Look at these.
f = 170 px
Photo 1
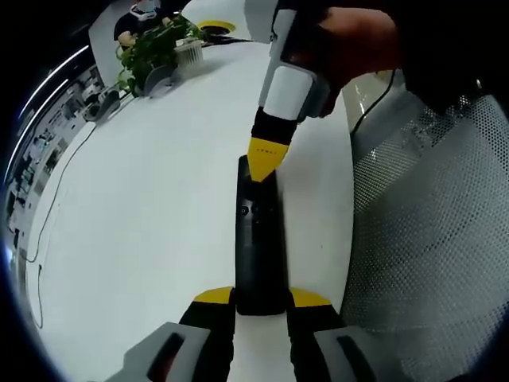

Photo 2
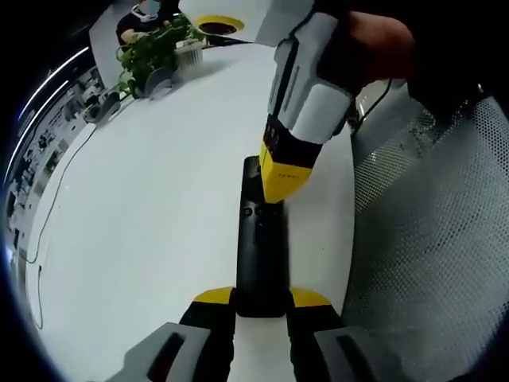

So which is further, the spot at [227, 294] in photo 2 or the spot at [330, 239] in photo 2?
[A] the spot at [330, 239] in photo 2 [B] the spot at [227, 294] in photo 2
A
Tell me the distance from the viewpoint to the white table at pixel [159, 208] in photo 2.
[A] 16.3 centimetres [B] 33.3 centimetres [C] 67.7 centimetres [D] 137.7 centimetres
A
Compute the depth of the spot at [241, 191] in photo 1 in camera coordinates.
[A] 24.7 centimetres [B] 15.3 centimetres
B
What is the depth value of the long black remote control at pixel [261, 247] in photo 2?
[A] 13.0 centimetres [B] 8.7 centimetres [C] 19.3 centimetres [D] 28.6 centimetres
A
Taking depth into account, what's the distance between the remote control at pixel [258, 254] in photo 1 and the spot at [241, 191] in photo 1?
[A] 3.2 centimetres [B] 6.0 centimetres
B
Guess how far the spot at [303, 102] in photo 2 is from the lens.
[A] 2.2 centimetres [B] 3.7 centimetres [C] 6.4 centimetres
C
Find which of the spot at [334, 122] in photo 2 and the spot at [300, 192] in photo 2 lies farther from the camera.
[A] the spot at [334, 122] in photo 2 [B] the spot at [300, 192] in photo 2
B
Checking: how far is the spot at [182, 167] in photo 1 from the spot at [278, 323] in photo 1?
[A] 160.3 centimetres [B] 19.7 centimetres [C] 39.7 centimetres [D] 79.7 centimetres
B
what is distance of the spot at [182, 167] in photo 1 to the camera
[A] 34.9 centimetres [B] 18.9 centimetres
B
